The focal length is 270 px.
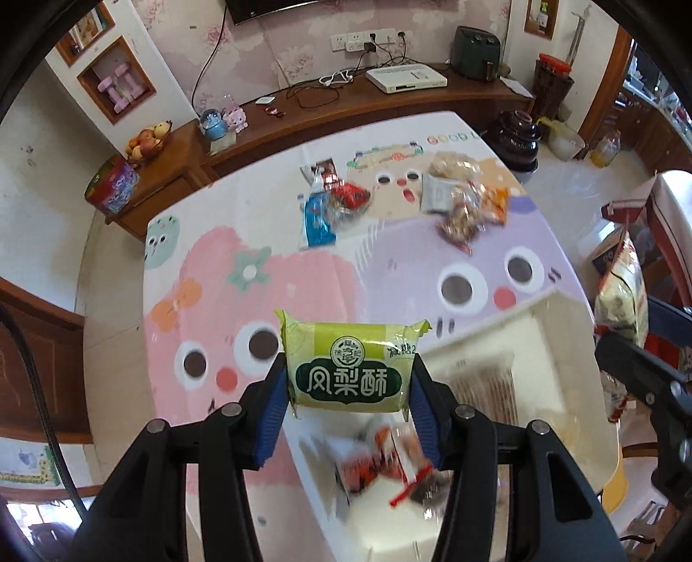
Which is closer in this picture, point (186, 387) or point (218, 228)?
point (186, 387)

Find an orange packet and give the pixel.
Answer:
[497,202]

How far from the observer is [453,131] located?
0.391 m

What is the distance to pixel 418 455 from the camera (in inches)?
9.16

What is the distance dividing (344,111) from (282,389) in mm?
1106

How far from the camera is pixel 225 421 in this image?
68 mm

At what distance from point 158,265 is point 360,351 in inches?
17.24

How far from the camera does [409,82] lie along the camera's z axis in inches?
34.28

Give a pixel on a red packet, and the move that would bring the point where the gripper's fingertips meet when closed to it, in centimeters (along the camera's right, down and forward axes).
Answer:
(353, 194), offset (1.2, -16.0, 19.4)

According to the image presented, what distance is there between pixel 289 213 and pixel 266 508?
0.406 meters

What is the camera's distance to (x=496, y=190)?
29.1 cm

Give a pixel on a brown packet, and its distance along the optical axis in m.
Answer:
(327, 169), 0.370 m

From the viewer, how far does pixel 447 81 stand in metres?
0.925

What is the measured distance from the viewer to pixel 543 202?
1.043 metres

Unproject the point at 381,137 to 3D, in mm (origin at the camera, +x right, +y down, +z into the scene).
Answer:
(65, -269, 402)

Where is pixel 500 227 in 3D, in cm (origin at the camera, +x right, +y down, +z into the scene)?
(21.8, -9.2, 31.8)

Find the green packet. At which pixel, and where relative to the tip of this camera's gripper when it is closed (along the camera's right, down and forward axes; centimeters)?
(349, 368), offset (0.2, -0.4, -2.5)

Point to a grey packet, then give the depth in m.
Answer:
(437, 197), 0.319 m

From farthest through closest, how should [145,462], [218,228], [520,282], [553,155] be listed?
[553,155] > [218,228] > [520,282] > [145,462]

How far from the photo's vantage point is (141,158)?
0.778 metres

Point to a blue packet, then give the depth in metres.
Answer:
(318, 218), 0.333 metres

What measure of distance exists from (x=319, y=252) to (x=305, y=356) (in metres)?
0.248
